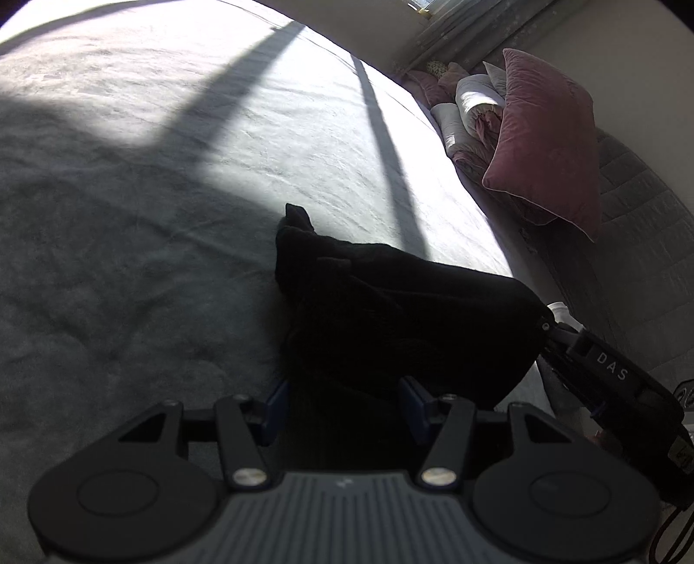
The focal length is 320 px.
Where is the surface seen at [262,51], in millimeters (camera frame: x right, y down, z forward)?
(-163, -502, 479)

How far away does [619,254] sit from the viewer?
77.4 cm

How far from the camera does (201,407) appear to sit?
0.487 ft

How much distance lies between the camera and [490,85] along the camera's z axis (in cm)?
94.0

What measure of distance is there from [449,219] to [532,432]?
1.694 feet

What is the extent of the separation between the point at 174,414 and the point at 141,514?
0.040 meters

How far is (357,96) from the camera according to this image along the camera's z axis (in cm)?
65.1

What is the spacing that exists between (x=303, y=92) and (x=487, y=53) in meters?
2.097

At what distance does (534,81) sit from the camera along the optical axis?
0.698 meters

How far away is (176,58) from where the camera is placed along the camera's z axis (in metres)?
0.293

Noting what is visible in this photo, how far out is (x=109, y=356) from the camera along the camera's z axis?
5.07 inches

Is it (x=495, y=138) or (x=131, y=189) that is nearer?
(x=131, y=189)

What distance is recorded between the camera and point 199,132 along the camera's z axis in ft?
0.825

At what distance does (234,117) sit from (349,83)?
0.560m

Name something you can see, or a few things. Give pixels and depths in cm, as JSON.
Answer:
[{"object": "bed", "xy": [130, 260], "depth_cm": 15.9}, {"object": "black garment", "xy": [391, 313], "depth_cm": 15.6}]

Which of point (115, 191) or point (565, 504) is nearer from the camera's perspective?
point (565, 504)

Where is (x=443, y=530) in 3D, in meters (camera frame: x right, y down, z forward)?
(0.017, 0.039, 0.045)

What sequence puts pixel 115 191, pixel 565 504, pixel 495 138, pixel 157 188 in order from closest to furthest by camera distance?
pixel 565 504
pixel 115 191
pixel 157 188
pixel 495 138
